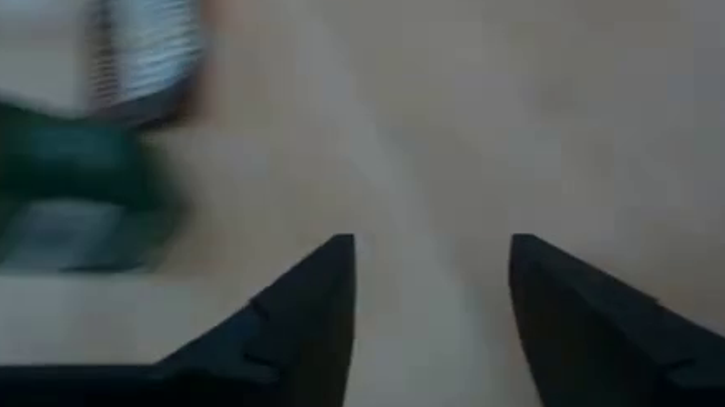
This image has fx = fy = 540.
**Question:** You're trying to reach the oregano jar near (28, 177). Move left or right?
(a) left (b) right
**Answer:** a

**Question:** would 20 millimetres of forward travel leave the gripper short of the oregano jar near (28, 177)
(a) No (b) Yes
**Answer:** b

